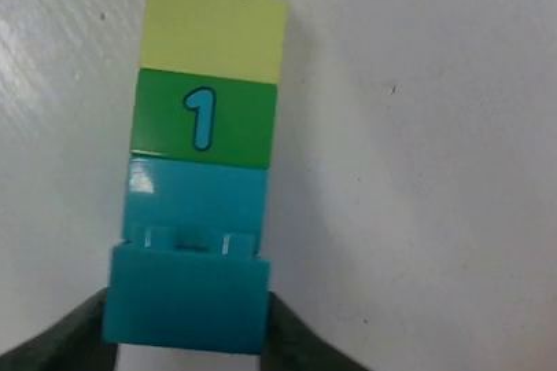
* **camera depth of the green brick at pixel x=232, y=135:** 0.11 metres
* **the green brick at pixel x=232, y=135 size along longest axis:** 0.03 metres
